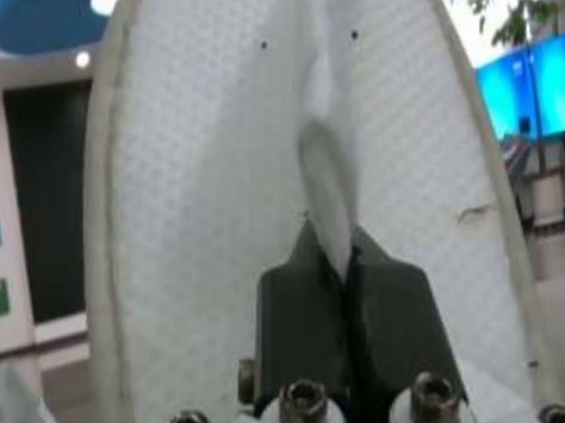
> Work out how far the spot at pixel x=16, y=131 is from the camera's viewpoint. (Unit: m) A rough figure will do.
Around 6.08 meters.
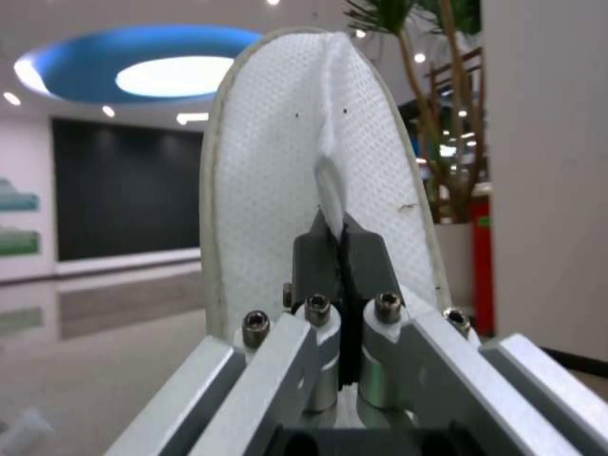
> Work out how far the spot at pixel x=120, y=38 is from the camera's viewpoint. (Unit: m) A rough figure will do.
Around 4.08 meters.
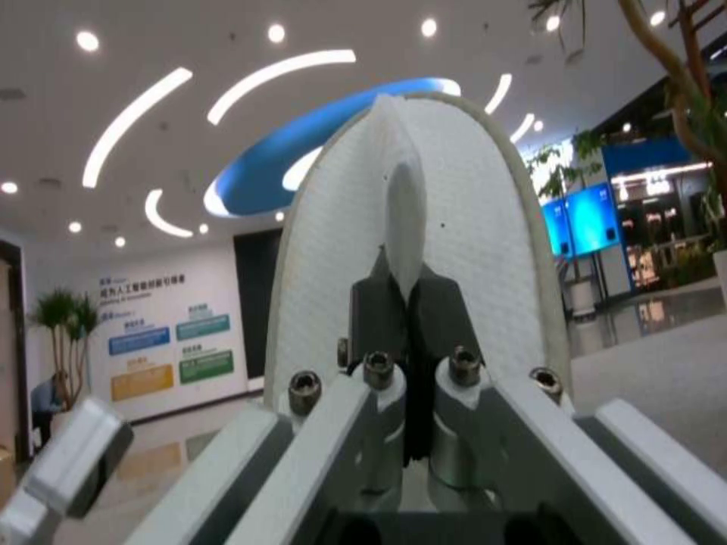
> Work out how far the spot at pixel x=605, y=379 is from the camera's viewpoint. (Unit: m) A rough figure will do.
Around 2.29 meters.
